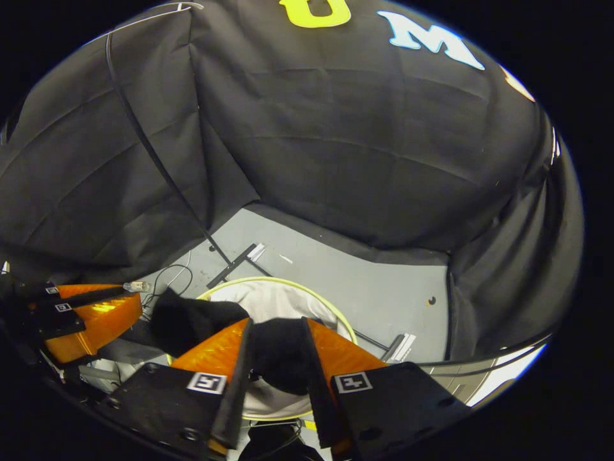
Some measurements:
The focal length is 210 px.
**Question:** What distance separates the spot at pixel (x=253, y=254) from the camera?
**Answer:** Depth: 82.7 cm.

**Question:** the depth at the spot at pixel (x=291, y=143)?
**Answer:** I'd estimate 74.6 cm.

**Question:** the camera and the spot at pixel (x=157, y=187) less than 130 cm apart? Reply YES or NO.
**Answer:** YES

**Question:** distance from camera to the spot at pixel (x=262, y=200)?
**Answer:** Approximately 103.0 cm.

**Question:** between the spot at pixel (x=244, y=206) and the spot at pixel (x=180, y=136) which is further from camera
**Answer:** The spot at pixel (x=244, y=206), it's more distant.

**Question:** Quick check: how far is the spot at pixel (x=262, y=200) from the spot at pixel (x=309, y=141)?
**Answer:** About 45.1 cm, straight-line.

